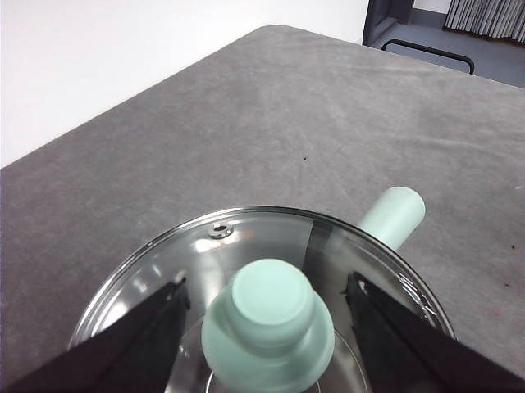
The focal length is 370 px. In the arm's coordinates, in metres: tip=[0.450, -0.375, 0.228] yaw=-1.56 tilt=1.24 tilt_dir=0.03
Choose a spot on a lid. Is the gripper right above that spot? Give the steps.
Lid: at (208, 247)
Going straight down, the gripper lands at: (272, 294)
Offset right in the image ≈ -0.036 m
Offset up in the image ≈ 0.064 m
Image right, in the arm's axes = (cos(yaw), sin(yaw)) = (cos(-1.56), sin(-1.56)) = (0.011, -1.000)
Image up, in the arm's axes = (-sin(yaw), cos(yaw)) = (1.000, 0.011)
Move = offset right × image right + offset up × image up = -0.036 × (0.011, -1.000) + 0.064 × (1.000, 0.011) = (0.064, 0.037) m
Target = tip + move = (0.450, -0.375) + (0.064, 0.037) = (0.514, -0.338) m
Distance to move = √(0.064² + 0.037²) = 0.074 m
Lined up (within 0.02 m)? 0.074 ≥ 0.02, so no
